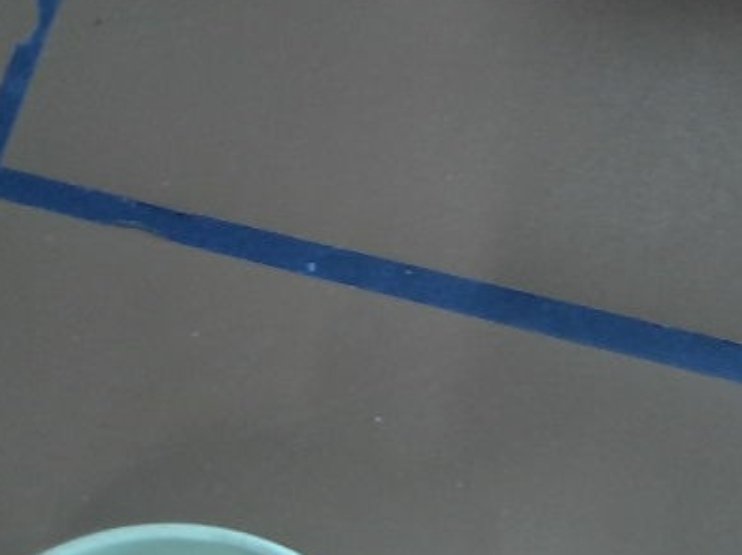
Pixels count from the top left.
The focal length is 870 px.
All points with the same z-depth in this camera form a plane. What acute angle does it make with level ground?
20°

